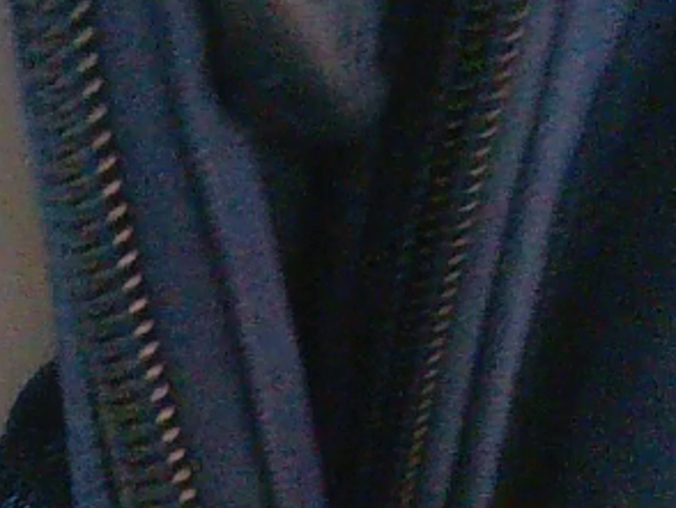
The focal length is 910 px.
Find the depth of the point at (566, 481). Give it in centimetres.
11.4 centimetres

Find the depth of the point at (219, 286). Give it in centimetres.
7.4 centimetres

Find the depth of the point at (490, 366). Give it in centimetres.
9.2 centimetres

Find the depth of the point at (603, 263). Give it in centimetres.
11.5 centimetres

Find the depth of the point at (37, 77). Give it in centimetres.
6.9 centimetres

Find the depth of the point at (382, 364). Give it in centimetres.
9.2 centimetres

